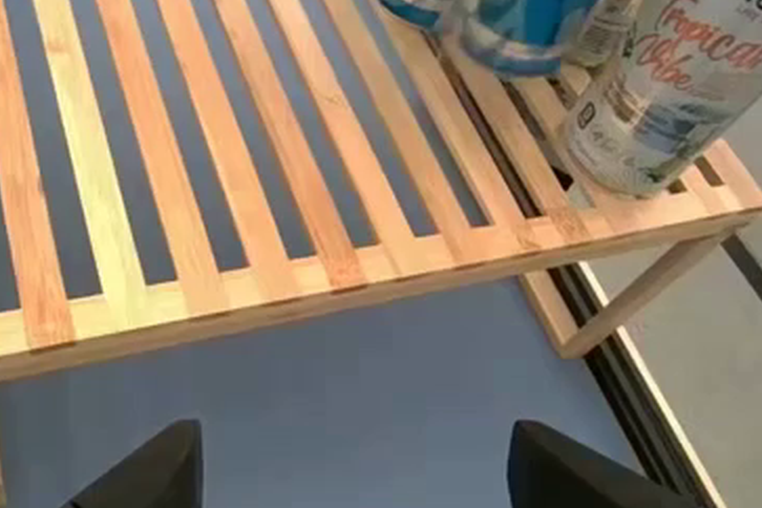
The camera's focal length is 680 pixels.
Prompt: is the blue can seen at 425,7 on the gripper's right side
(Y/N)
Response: Y.

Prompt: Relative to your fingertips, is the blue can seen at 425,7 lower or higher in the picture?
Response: Higher.

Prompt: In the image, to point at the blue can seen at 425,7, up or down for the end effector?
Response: up

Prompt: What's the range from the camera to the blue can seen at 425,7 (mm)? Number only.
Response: 319

